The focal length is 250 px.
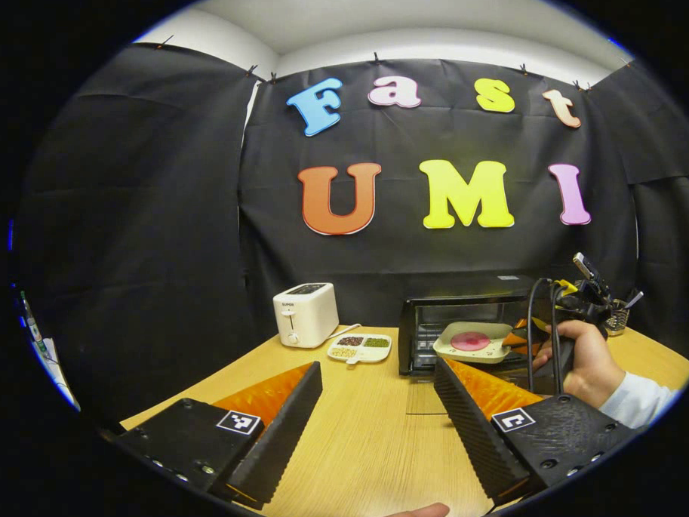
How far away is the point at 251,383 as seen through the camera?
0.438m

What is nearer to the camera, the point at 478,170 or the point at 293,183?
the point at 478,170

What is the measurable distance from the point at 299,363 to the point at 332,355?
0.085 m

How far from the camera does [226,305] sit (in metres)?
0.819

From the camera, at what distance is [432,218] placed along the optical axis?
80.3cm

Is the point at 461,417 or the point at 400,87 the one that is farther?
the point at 400,87

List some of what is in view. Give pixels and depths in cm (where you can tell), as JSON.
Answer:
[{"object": "black electric oven", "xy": [427, 316]}, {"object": "white toaster", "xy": [306, 314], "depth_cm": 59.7}, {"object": "pale plate", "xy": [495, 352]}, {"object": "wooden table", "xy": [367, 437], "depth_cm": 27.4}]

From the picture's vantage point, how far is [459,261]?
2.543 feet

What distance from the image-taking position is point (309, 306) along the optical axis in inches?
23.55

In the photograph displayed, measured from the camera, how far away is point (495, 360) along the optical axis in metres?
0.346

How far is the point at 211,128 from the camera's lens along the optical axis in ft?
2.333

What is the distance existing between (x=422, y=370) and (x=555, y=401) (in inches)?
16.75

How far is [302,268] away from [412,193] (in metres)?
0.511

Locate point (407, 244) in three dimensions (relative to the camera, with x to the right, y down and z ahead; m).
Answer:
(0.222, -0.055, 0.827)

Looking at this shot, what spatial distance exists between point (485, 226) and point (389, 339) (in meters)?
0.560

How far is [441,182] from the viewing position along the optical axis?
2.581 feet

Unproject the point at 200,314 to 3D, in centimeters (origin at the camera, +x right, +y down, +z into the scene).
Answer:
(-51.5, 21.7, 72.0)
